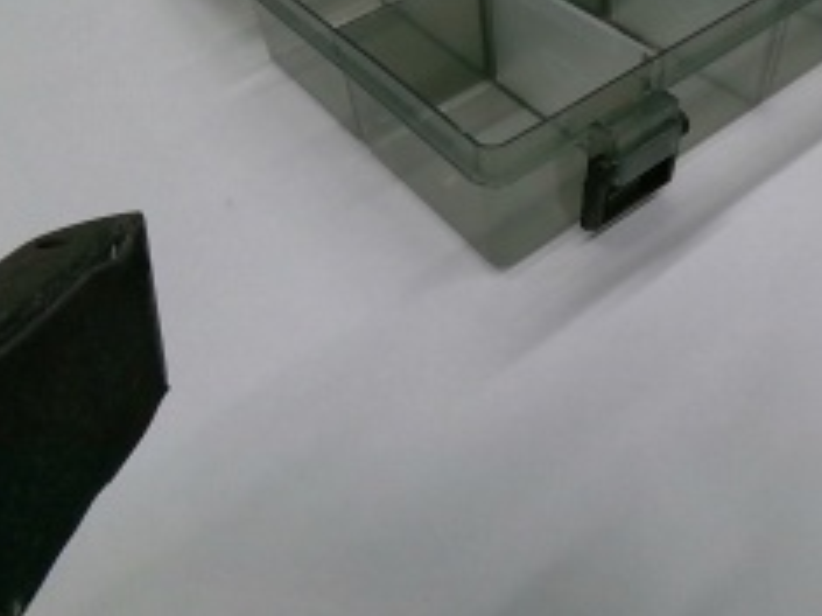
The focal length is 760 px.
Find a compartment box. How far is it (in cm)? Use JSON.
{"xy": [564, 75], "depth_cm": 20.5}
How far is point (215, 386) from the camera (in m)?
0.17
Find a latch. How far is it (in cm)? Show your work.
Position in the image: (638, 138)
Edge pixels: (585, 185), (684, 119)
Size in pixels = √((684 - 585)² + (185 - 119)²) = 119 px
True size ≈ 2.7 cm
Distance = focal length × true size / size in pixels = 760 × 2.7 / 119 = 17.2 cm
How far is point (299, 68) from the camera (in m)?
0.24
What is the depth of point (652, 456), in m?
0.15
